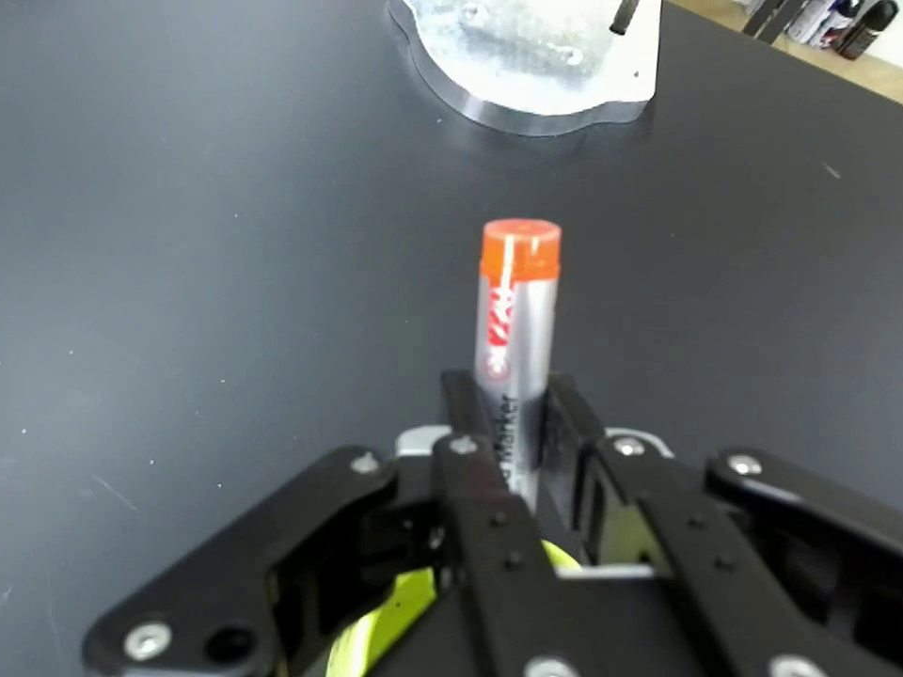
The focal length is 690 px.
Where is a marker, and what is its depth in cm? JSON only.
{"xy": [516, 323], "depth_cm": 15.4}
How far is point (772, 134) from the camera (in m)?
0.486
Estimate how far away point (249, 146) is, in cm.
39.8
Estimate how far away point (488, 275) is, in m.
0.154
